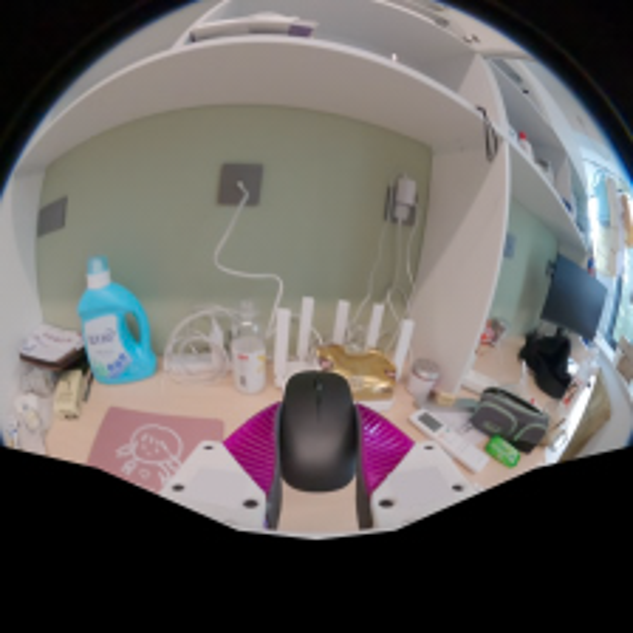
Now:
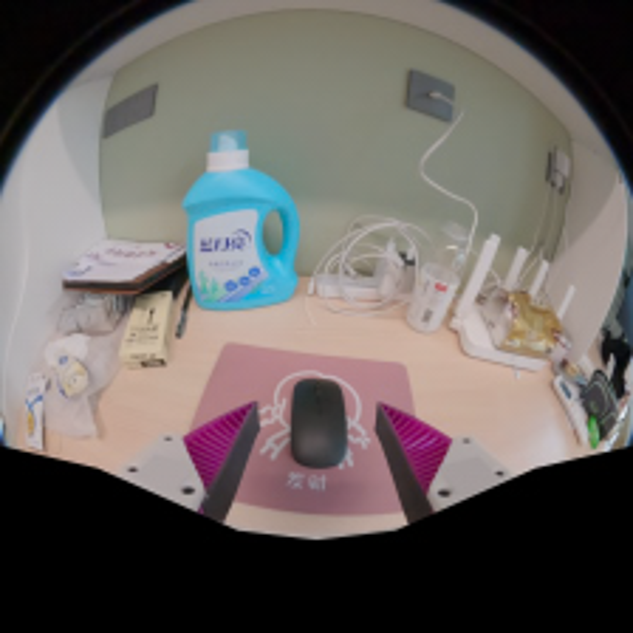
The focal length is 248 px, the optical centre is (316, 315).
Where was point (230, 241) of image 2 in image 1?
[104, 337]
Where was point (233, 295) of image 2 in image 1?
[113, 373]
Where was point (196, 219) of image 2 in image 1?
[85, 321]
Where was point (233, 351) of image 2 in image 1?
[112, 411]
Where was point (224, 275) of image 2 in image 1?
[105, 360]
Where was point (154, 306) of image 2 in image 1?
[70, 379]
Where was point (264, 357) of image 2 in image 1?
[129, 415]
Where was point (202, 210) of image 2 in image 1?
[86, 315]
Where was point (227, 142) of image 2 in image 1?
[97, 266]
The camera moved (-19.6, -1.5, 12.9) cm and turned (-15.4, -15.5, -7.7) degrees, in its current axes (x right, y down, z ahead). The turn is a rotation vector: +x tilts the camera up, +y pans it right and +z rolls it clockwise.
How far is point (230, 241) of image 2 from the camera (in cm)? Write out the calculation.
Same point in image 1: (104, 337)
Lens distortion: too large to triangulate
Depth ≈ 32.2 cm
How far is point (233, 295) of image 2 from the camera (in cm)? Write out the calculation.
Same point in image 1: (113, 373)
Lens distortion: too large to triangulate
Depth ≈ 37.5 cm
